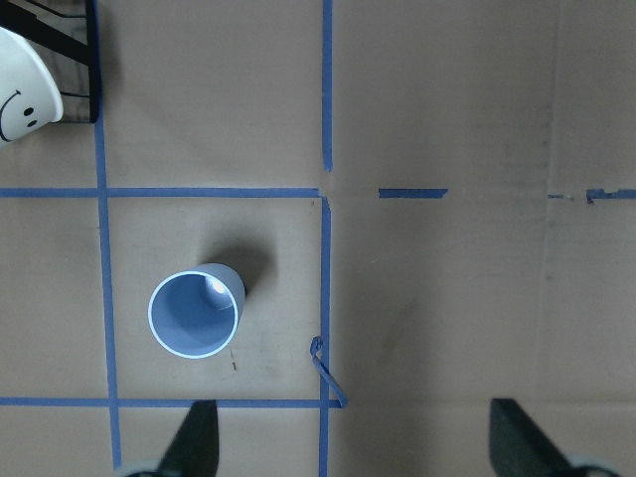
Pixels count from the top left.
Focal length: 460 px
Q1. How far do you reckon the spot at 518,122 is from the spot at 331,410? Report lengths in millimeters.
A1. About 375 millimeters apart.

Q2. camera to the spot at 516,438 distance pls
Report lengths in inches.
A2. It's about 5.0 inches away.

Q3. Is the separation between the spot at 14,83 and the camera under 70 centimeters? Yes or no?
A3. Yes.

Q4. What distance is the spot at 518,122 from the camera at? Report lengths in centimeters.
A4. 48.1 centimeters, roughly.

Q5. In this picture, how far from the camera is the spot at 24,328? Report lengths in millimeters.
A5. 510 millimeters, roughly.

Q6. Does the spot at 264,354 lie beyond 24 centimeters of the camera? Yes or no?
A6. Yes.

